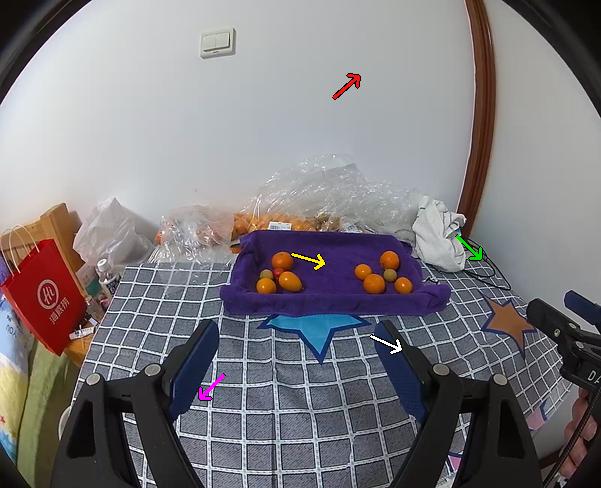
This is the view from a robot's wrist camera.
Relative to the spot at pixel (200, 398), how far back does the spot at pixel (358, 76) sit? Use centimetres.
20.9
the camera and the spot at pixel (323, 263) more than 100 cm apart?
No.
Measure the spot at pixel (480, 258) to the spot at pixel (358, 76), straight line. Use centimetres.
63.0
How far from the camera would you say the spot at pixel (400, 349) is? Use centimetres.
8.5
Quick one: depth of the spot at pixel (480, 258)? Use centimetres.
54.4
